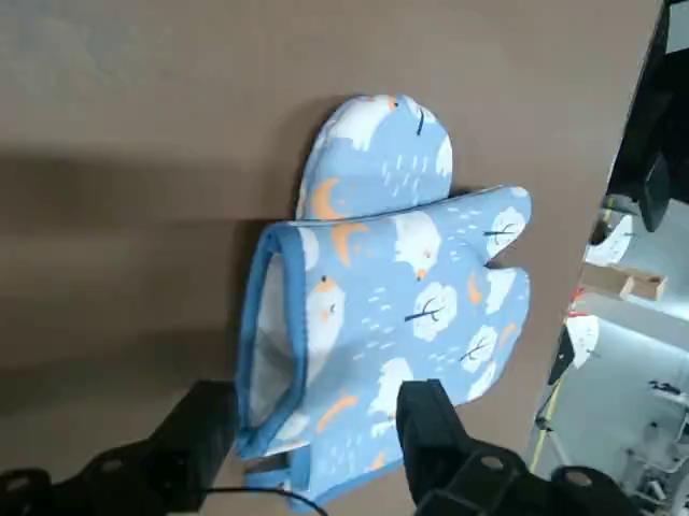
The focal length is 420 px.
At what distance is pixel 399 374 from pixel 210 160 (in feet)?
0.520

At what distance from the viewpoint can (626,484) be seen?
4.073m

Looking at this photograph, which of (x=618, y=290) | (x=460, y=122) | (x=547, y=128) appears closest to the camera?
(x=460, y=122)

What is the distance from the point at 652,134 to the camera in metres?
1.111

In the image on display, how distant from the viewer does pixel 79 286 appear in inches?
6.81

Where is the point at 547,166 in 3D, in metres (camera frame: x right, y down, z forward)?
(0.171, -0.083, 0.355)

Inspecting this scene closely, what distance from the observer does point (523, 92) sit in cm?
30.8

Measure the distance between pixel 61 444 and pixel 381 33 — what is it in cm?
25.7

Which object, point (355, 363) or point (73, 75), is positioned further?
point (355, 363)

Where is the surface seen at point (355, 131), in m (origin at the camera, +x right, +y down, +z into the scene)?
(0.004, -0.065, 0.206)

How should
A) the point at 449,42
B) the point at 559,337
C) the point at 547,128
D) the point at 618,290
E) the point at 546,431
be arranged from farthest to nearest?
the point at 546,431, the point at 618,290, the point at 559,337, the point at 547,128, the point at 449,42

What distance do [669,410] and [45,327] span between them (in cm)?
554.8

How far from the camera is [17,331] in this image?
165 mm

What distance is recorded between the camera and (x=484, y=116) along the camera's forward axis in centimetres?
29.1

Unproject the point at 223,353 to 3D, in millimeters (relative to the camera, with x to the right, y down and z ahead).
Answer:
(-66, 49, 222)

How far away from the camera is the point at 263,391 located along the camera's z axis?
20.8cm

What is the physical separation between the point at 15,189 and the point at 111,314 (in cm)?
6.2

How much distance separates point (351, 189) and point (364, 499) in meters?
0.260

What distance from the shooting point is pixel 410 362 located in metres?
0.253

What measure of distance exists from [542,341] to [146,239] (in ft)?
1.322

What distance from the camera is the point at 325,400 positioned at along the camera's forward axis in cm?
21.1

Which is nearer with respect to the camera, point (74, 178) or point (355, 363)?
point (74, 178)

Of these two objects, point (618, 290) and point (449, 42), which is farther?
point (618, 290)
